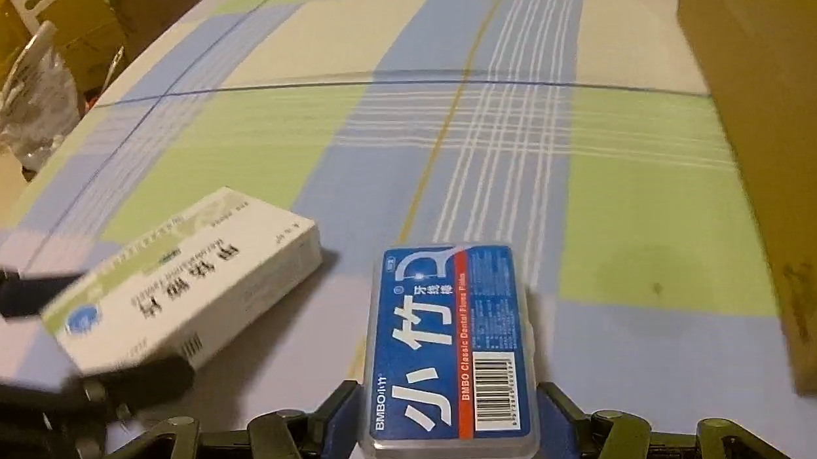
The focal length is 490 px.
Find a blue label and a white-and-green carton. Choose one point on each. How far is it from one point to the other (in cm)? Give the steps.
Blue label: pixel (448, 367), depth: about 13.5 cm
White-and-green carton: pixel (193, 281), depth: about 17.8 cm
Offset in the image plane: about 10.5 cm
Depth offset = 17.8 - 13.5 = 4.3 cm
Straight-line distance = sqrt(offset in the image plane^2 + depth offset^2) = sqrt(10.5^2 + 4.3^2) = 11.3 cm
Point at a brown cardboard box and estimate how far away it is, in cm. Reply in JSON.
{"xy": [816, 21], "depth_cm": 12.6}
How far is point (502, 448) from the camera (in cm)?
12.1
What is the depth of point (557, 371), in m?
0.184
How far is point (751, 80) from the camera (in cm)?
20.3
